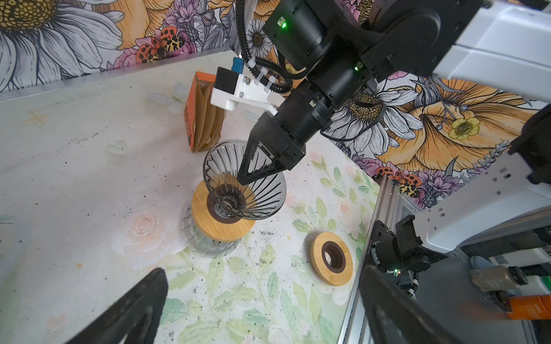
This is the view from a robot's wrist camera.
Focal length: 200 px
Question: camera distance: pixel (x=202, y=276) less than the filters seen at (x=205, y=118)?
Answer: Yes

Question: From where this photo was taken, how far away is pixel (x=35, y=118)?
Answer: 332 mm

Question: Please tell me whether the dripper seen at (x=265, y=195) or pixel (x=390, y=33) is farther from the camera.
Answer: The dripper seen at (x=265, y=195)

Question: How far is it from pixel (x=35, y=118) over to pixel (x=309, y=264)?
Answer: 579 mm

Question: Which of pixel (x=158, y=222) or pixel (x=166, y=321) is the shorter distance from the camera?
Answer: Pixel (x=166, y=321)

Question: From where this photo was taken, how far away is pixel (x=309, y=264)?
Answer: 433 mm

